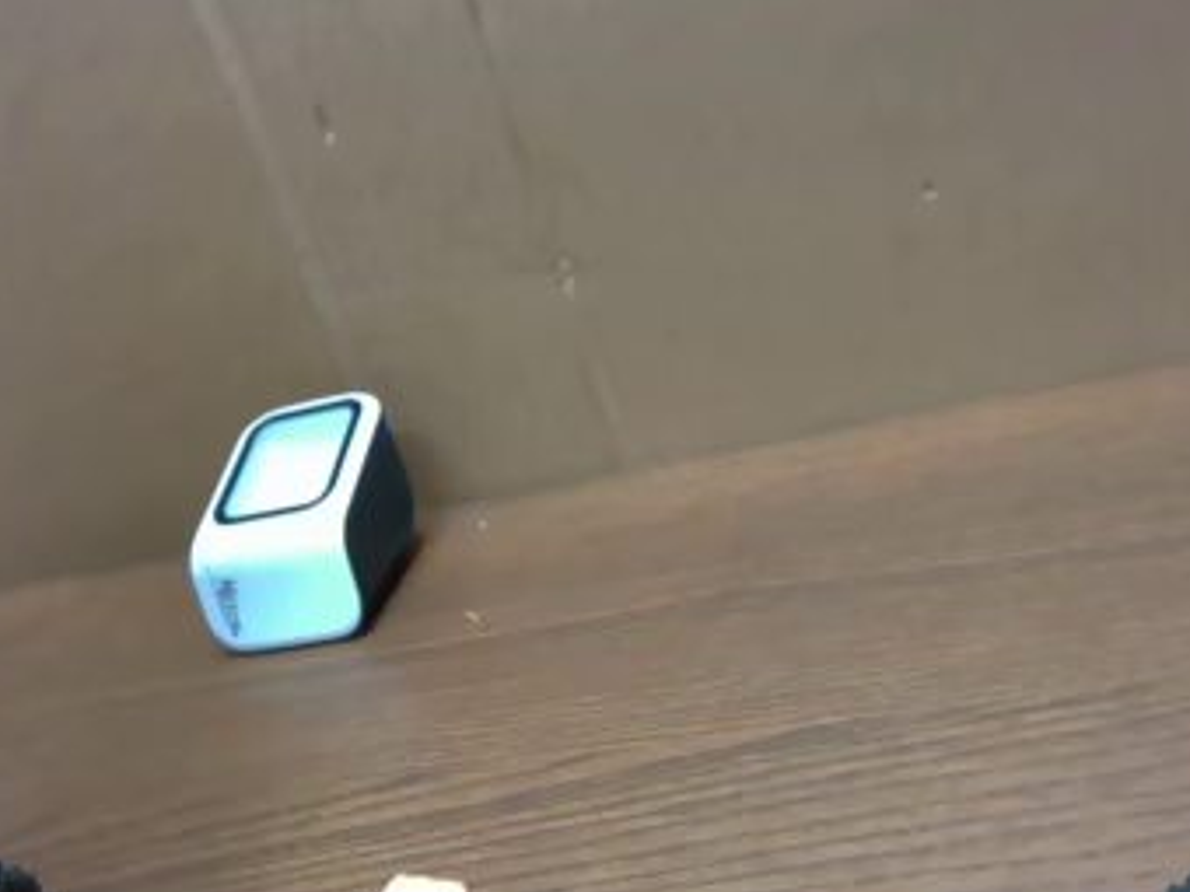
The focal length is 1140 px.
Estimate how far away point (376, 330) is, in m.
0.655
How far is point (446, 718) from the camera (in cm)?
48.0
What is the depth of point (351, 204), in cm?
62.3
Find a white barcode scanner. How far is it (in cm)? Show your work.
Location: (299, 557)
Edge pixels: (192, 546), (412, 502)
Size in pixels = sqrt((412 - 192)^2 + (546 - 502)^2) = 224 px
True size ≈ 11.7 cm
Distance = focal length * true size / size in pixels = 1140 * 11.7 / 224 = 59.5 cm
